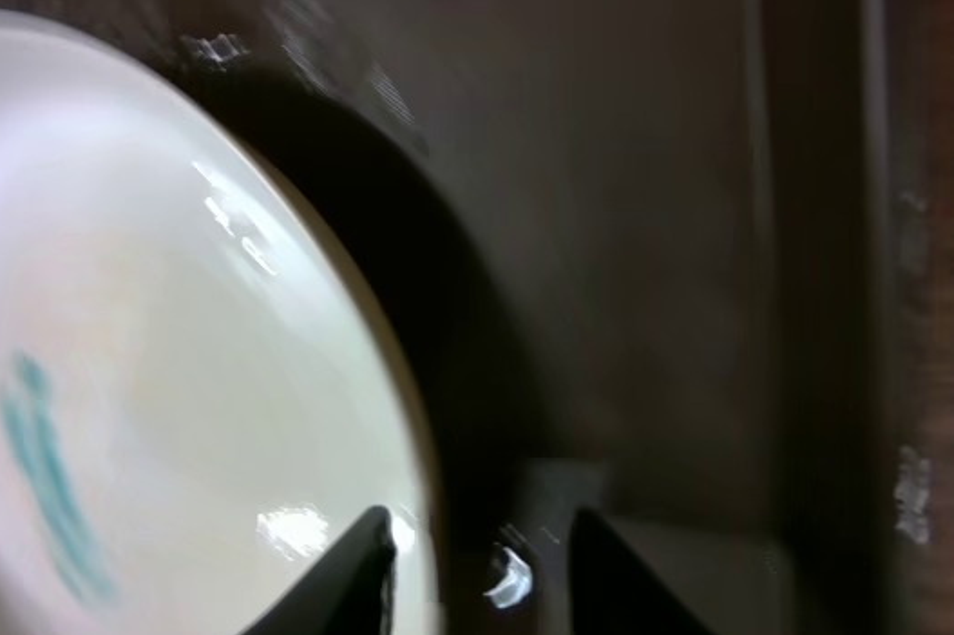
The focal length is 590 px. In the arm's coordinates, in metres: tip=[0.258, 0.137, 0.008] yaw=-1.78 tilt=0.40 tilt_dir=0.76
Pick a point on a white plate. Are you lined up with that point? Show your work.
White plate: at (167, 411)
Spot straight below the gripper: (514, 478)
Offset right in the picture ~ -0.083 m
Offset up in the picture ~ 0.005 m
Picture right, in the arm's axes = (cos(yaw), sin(yaw)) = (cos(-1.78), sin(-1.78)) = (-0.208, -0.978)
Picture up, in the arm's axes = (-sin(yaw), cos(yaw)) = (0.978, -0.208)
Move = offset right * picture right + offset up * picture up = -0.083 * (-0.208, -0.978) + 0.005 * (0.978, -0.208) = (0.022, 0.080) m
Goal = tip + move = (0.258, 0.137) + (0.022, 0.080) = (0.280, 0.217) m
Length of the move = sqrt(0.022**2 + 0.080**2) = 0.083 m
Lined up (within 0.02 m)? 0.083 >= 0.02, so no
